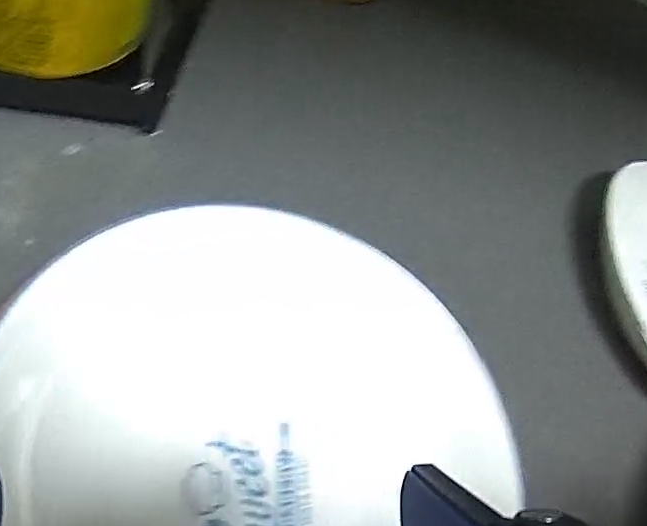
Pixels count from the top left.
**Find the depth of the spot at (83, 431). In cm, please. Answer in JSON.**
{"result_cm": 24.1}

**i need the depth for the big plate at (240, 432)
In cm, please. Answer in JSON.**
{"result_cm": 27.1}

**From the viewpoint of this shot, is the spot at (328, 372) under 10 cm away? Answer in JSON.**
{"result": false}

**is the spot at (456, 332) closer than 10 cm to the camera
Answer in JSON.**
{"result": false}

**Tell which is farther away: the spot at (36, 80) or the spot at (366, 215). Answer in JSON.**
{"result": "spot at (366, 215)"}

